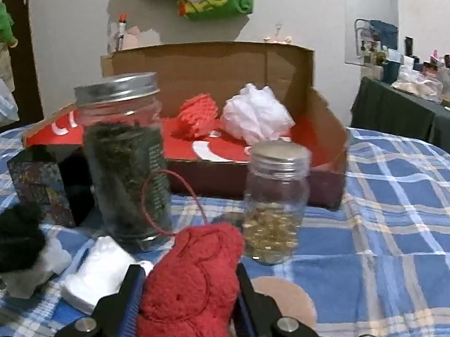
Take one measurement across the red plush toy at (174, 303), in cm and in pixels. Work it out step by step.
True span ≈ 3.2 cm
Edge pixels: (142, 297), (231, 315)
Apparent span = √((231 − 142)² + (315 − 297)²) = 91 px
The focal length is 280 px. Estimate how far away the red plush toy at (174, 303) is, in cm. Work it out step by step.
Distance from the camera = focal length × true span / apparent span = 280 × 3.2 / 91 = 9.8 cm
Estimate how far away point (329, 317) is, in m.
0.145
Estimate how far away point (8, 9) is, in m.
1.079
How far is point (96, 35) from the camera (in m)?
1.272
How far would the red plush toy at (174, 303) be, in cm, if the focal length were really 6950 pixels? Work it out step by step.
Distance from the camera = focal length × true span / apparent span = 6950 × 3.2 / 91 = 244.4 cm
